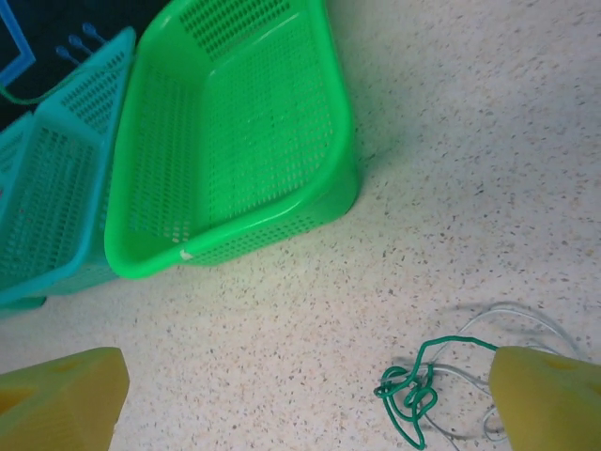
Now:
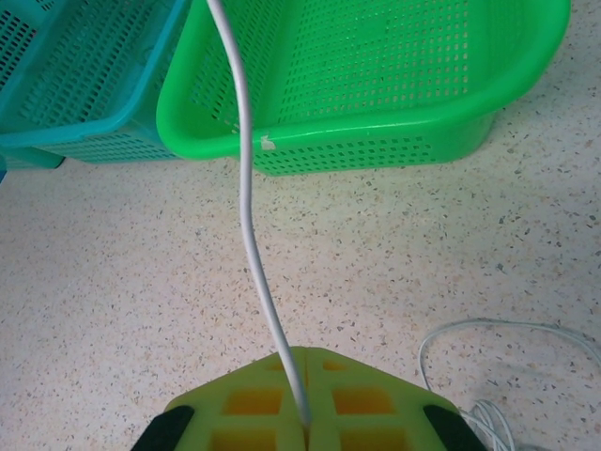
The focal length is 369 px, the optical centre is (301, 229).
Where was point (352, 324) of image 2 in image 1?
[299, 371]
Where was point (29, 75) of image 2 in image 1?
[0, 238]
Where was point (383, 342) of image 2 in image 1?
[324, 378]
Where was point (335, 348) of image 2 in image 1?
[291, 395]
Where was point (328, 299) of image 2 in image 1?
[277, 356]
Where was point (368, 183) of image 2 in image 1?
[286, 252]
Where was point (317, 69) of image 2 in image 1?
[229, 168]
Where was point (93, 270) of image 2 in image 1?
hidden
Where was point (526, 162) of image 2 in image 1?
[390, 203]
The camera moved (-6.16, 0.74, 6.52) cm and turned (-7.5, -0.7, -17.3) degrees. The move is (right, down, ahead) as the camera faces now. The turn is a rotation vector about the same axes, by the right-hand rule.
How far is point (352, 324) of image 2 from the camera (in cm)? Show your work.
In image 1: (299, 371)
Lens distortion: small
With the camera's turn undone = (299, 371) rotated by (7.5, 0.7, 17.3) degrees = (270, 313)
Disparity in x = 270 - 352 = -82 px
Pixels from centre = 270 - 301 = -31 px
Depth = (focal length × move right - pixels from centre × move ahead) / disparity = (369 × (-6.16) - (-31) × 6.52) / (-82) = (-2273.04 - (-202.12)) / (-82) = -2070.92 / (-82) = 25.3 cm
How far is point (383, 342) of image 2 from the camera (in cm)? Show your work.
In image 1: (324, 378)
Lens distortion: small
With the camera's turn undone = (324, 378) rotated by (7.5, 0.7, 17.3) degrees = (291, 326)
Disparity in x = 291 - 383 = -92 px
Pixels from centre = 291 - 301 = -10 px
Depth = (focal length × move right - pixels from centre × move ahead) / disparity = (369 × (-6.16) - (-10) × 6.52) / (-92) = (-2273.04 - (-65.2)) / (-92) = -2207.84 / (-92) = 24.0 cm
